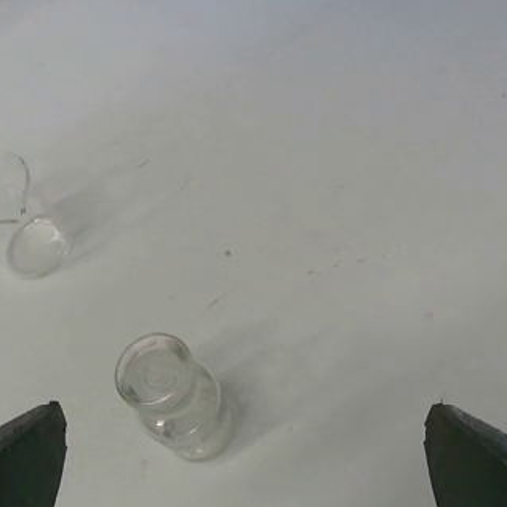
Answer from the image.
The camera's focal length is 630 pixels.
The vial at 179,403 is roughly forty-two millimetres across.
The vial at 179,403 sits two hundred ninety-three millimetres from the camera.
